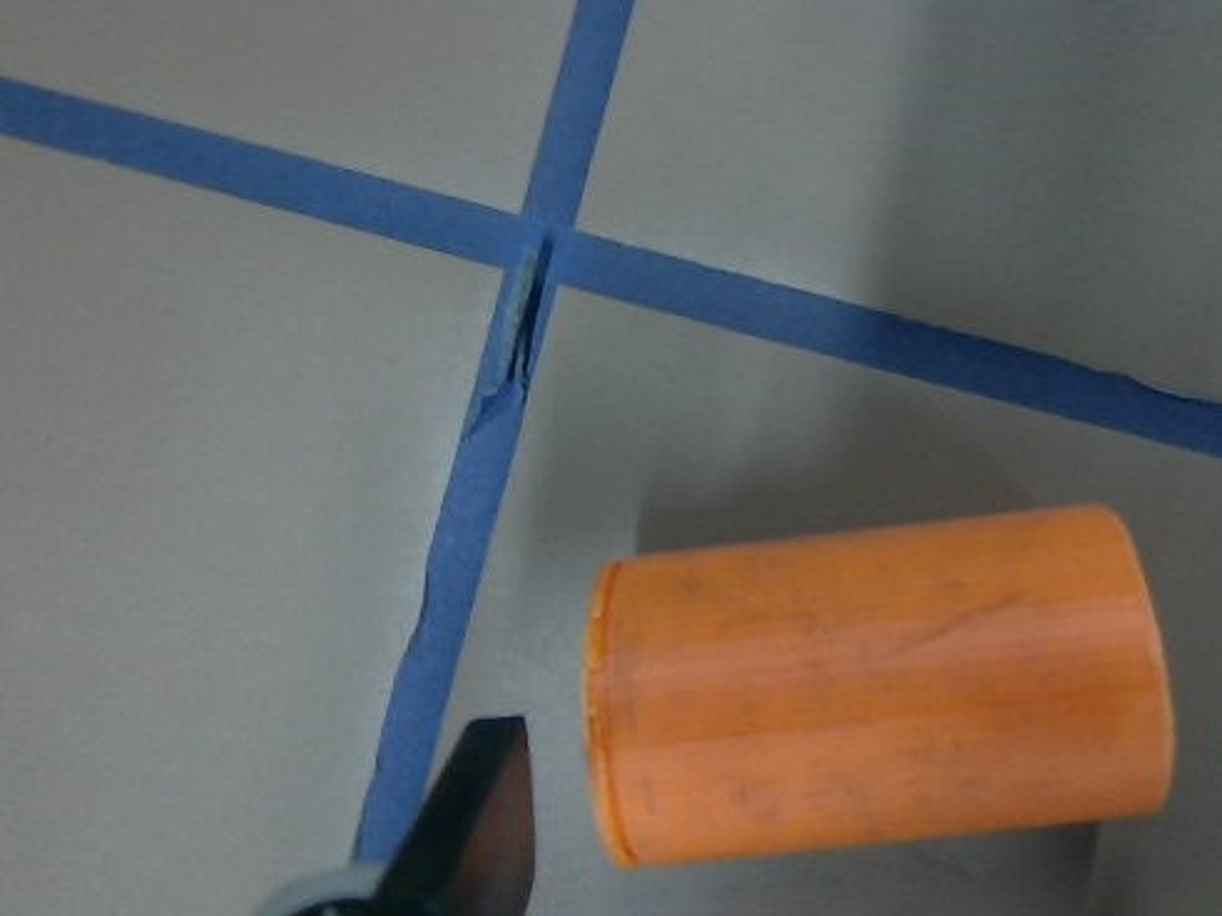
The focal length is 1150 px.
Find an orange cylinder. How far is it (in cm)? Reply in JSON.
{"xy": [939, 678], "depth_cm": 16.1}
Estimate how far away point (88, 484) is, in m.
0.206
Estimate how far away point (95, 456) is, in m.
0.207
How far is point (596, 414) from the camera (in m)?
0.204
